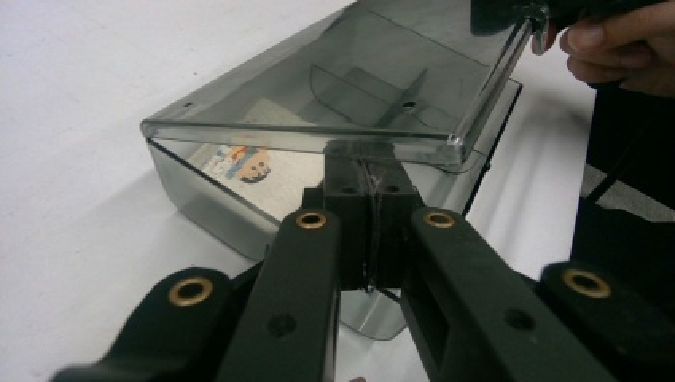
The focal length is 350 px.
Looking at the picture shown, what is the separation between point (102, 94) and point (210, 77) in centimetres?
6.6

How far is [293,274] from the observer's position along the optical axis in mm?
61

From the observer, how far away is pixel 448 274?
63 millimetres

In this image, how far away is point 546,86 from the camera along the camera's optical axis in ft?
1.05

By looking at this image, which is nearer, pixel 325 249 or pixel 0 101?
pixel 325 249

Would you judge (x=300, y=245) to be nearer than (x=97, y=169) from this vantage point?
Yes

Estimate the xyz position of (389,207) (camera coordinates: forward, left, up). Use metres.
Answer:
(0.087, -0.013, -0.004)

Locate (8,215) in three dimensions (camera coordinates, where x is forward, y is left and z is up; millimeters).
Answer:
(151, 145, -11)

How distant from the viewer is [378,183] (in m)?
0.09

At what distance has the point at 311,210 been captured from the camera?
3.24 inches

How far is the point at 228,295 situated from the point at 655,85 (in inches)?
12.24

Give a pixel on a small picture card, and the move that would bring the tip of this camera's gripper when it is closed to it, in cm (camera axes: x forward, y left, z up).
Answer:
(242, 163), offset (5.3, 4.9, 0.9)

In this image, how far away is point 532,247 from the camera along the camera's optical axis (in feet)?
0.64

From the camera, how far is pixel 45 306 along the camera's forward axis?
0.13m

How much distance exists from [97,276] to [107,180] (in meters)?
0.05

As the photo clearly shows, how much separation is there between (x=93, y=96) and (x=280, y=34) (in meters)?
0.15

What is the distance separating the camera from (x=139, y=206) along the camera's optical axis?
16.6 centimetres

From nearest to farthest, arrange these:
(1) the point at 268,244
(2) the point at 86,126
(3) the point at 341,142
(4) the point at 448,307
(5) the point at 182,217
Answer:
1. (4) the point at 448,307
2. (3) the point at 341,142
3. (1) the point at 268,244
4. (5) the point at 182,217
5. (2) the point at 86,126
